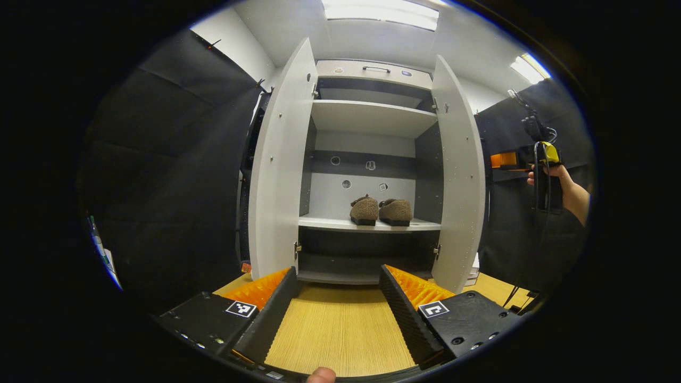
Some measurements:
is point [447, 192] more distant from the lens than point [325, 198]
Reply YES or NO.
NO
From the camera, how far is point [400, 182] (inches)?
29.9
In the actual world, point [447, 192] is how far from point [461, 244] (inches)?
7.5
For this image, determine the depth of point [272, 190]. (Unit: inches)
11.3
What's the as-the-crow-flies distance from point [325, 198] to point [329, 67] (inches)?
26.4
what depth is point [461, 244] at
(Unit: inches)
12.7
Distance of point [420, 222] relative to point [400, 182] (inches)?
10.6
What distance is point [420, 222] from the camera at (inches)?
21.9
